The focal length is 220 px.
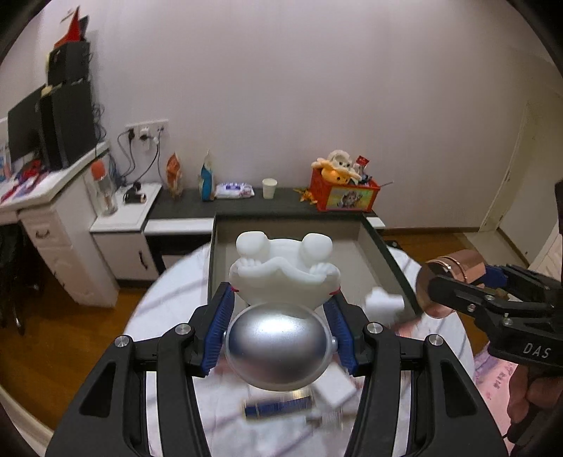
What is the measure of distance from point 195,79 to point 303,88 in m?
0.521

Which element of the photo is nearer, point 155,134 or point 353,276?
point 353,276

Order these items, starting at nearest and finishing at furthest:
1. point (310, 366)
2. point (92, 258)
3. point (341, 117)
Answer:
point (310, 366) → point (92, 258) → point (341, 117)

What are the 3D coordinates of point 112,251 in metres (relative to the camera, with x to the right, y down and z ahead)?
(-0.796, 0.100, 0.832)

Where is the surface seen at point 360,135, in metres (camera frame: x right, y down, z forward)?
(0.481, -0.552, 1.093)

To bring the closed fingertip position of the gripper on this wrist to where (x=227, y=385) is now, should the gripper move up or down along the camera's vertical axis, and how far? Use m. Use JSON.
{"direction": "down", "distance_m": 0.143}

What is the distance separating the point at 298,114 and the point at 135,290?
1.310 metres

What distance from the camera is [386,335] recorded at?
69mm

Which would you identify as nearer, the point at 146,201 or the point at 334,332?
the point at 334,332

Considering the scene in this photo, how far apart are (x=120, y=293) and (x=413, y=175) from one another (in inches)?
82.50

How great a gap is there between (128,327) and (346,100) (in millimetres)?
1241

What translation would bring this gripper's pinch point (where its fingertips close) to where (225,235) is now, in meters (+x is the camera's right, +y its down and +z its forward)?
(-0.090, -0.028, 0.244)

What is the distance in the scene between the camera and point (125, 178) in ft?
3.247

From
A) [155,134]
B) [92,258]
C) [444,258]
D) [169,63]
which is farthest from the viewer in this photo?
[155,134]

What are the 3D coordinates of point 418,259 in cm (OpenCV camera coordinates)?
(115.7, 22.8, 148.3)

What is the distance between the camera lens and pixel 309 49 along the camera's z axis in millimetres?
756

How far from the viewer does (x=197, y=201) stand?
3.369ft

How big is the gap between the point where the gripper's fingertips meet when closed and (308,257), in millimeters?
48

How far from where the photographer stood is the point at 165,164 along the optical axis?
1.013 m

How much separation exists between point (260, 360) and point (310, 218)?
1.102 ft

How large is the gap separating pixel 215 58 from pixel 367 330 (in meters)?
1.100

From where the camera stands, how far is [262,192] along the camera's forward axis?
1159 millimetres

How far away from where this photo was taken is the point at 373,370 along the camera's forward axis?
0.055m

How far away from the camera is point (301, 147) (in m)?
1.098

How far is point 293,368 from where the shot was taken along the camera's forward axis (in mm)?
69

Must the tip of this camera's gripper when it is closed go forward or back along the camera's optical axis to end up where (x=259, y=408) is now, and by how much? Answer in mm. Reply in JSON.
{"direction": "forward", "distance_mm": 42}

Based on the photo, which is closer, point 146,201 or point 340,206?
point 146,201
